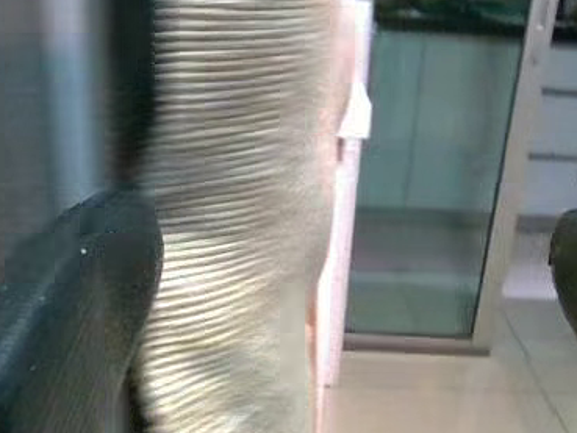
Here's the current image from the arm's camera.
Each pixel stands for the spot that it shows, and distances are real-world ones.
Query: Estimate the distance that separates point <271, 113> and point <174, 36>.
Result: Roughly 2.2 cm.
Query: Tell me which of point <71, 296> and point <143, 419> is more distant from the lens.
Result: Point <143, 419>.
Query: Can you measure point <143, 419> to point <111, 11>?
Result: Roughly 6.9 cm.
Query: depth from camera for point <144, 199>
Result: Roughly 10.4 cm.
